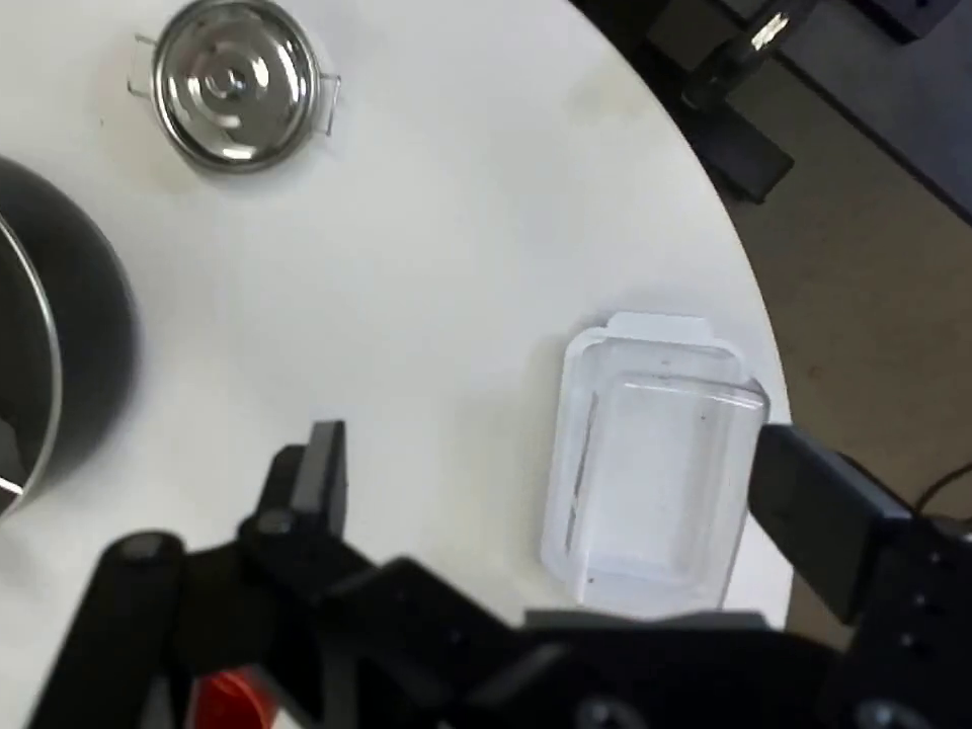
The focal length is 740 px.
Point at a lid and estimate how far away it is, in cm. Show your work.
Pixel: (237, 74)
Edges: (152, 85), (318, 85)
Size in pixels = 318 - 152 = 166 px
Physical size ≈ 10.0 cm
Distance from the camera = focal length · physical size / size in pixels = 740 · 10.0 / 166 = 44.6 cm
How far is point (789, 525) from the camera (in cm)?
14.7
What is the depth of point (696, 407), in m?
0.444
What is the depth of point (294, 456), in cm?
14.6
